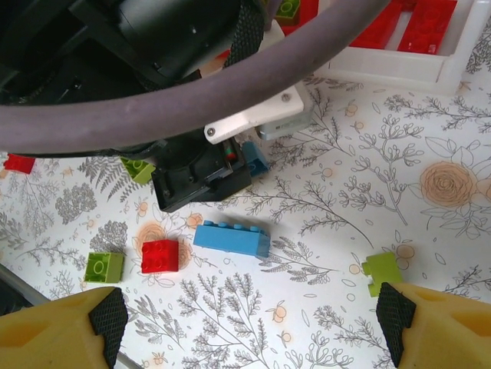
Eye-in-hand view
[request] Suppose someone mistakenly exchanged the positions of the small red lego at column 161, row 254 and the small green lego at column 380, row 265. Would the small green lego at column 380, row 265 end up on the right or left of the small red lego at column 161, row 254 from this camera's view?
1: right
2: left
[reply] 2
[request] To come at the small green lego at column 380, row 265 from its side facing the gripper, should you approach it from its right or left, in the camera's view?
1: left
2: right
[reply] 1
